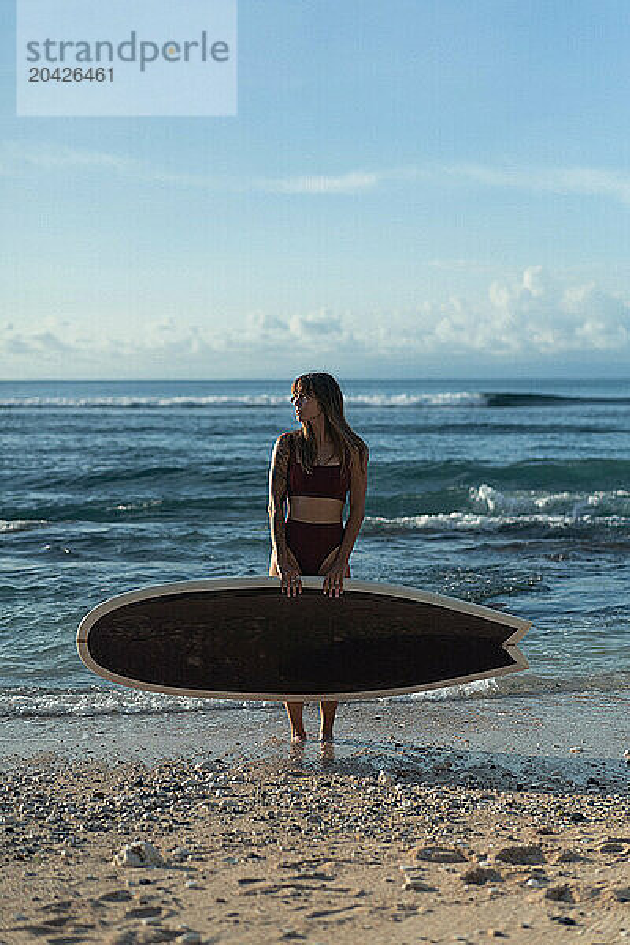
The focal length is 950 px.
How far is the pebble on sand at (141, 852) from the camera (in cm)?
297.3
